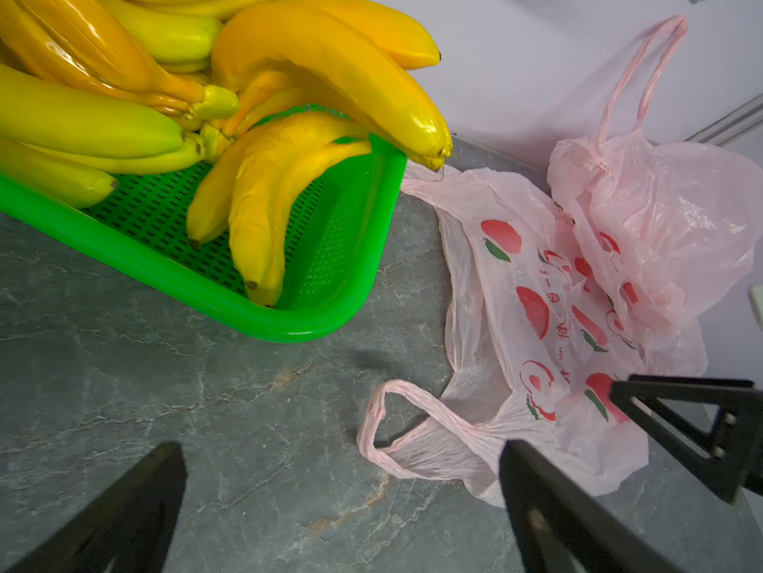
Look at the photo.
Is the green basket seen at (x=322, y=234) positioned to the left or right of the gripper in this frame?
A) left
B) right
A)
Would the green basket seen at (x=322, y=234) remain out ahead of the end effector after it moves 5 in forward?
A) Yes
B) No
A)
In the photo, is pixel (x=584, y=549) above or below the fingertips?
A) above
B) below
B)
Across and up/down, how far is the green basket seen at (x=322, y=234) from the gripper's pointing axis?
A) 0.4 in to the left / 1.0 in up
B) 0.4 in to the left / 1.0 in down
B)
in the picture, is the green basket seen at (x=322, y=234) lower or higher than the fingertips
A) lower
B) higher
B)
